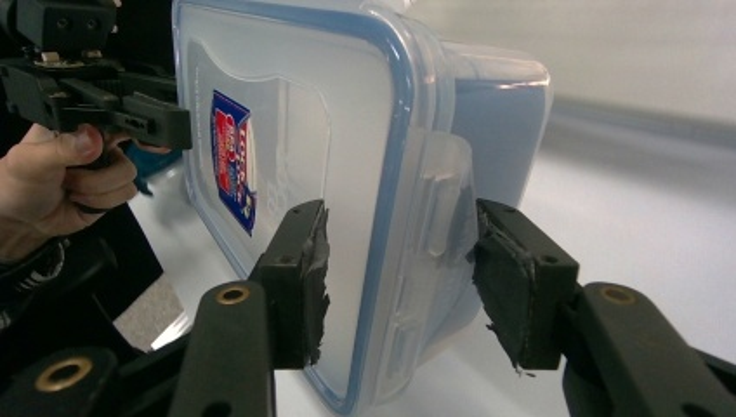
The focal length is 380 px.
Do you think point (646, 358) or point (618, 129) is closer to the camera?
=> point (646, 358)
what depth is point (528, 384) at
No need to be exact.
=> around 7 inches
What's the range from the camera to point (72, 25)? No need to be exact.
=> around 9 inches
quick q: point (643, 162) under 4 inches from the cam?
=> nope
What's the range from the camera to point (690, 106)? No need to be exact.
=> around 9 inches
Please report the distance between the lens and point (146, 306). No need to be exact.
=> around 58 inches
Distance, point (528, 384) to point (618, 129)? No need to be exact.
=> around 7 inches
